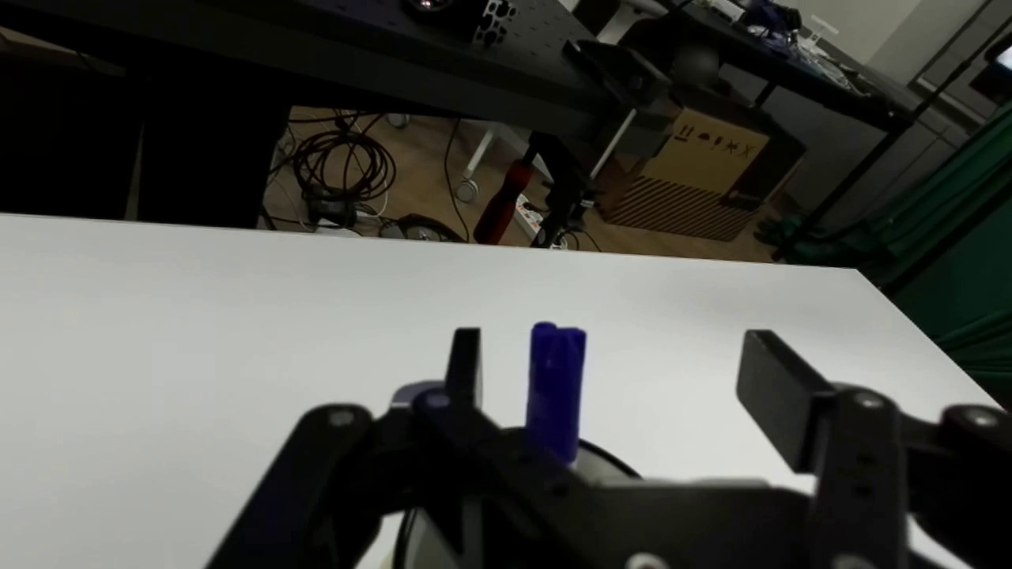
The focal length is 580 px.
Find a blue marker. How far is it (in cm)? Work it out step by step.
Pixel: (556, 342)
Opposite edges: (528, 391), (580, 395)
Size in the image = √((580 − 528)² + (395 − 391)²) = 52 px
Actual size ≈ 1.4 cm
Depth = focal length × actual size ÷ size in the image = 580 × 1.4 ÷ 52 = 15.6 cm
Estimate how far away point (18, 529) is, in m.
0.174
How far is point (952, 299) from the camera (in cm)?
216.7
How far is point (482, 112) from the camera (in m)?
0.400
